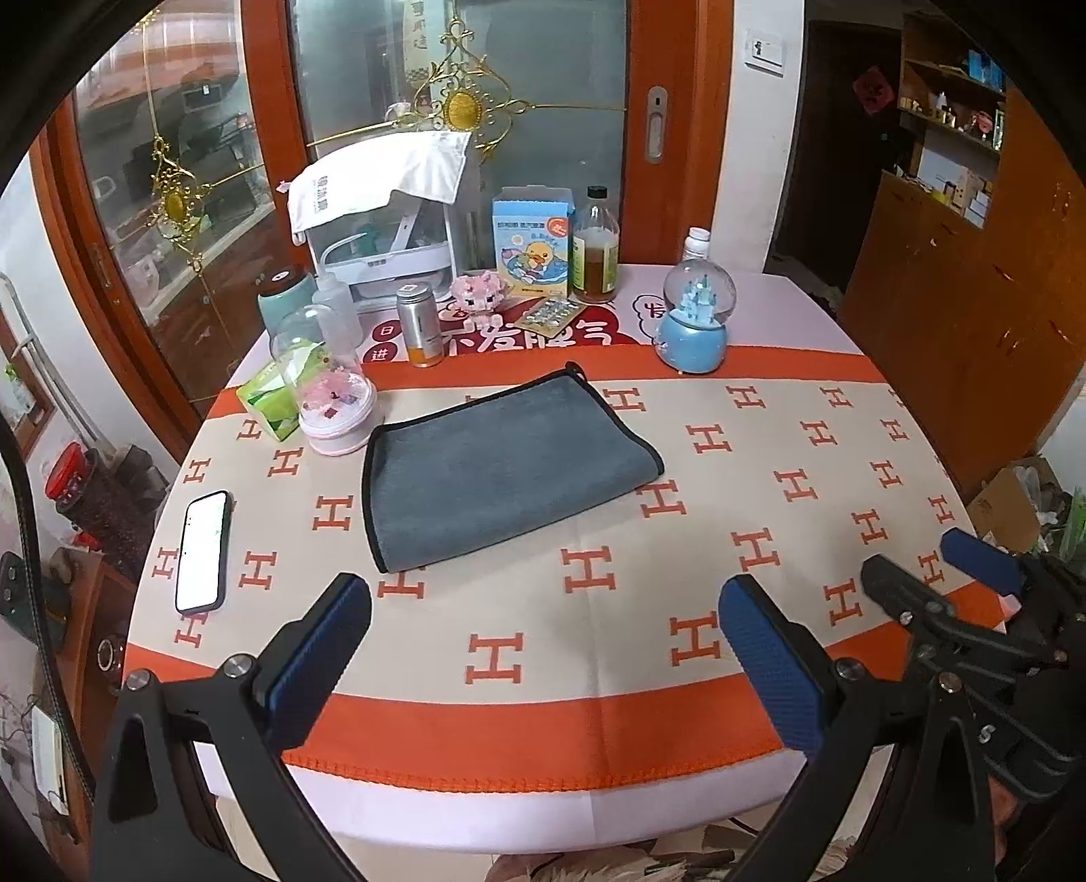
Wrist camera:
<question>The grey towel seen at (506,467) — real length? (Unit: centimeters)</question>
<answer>29.9 centimeters</answer>
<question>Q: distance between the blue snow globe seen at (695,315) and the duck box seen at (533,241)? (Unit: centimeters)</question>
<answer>28.8 centimeters</answer>
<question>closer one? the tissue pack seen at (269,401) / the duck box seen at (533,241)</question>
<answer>the tissue pack</answer>
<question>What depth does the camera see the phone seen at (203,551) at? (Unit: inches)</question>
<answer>14.4 inches</answer>
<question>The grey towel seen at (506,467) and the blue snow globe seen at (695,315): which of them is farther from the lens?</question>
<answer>the blue snow globe</answer>
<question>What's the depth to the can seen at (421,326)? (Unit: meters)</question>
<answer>0.518 meters</answer>
